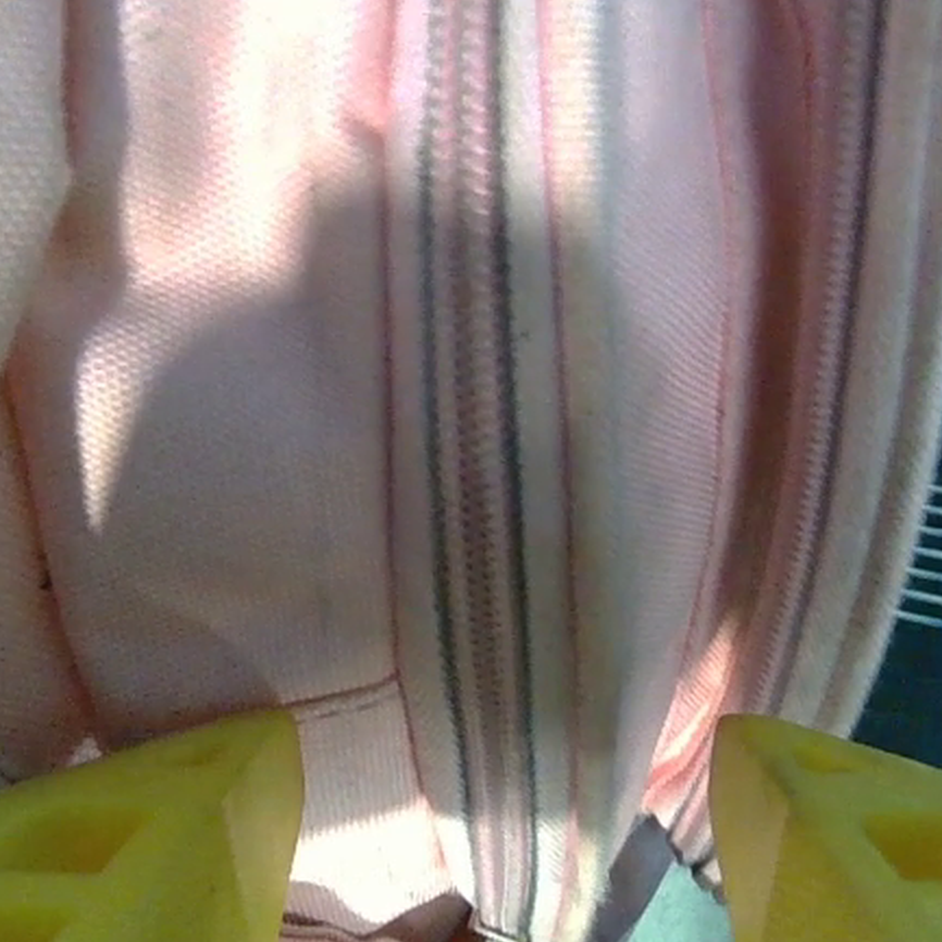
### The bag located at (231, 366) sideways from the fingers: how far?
Maybe 2.5 cm to the left.

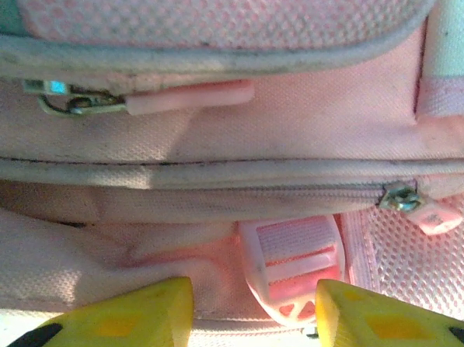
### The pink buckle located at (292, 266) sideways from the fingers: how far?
Maybe 1.1 cm to the right.

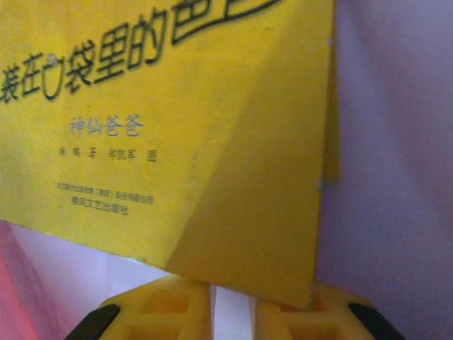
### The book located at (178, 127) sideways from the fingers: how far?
Maybe 1.5 cm to the left.

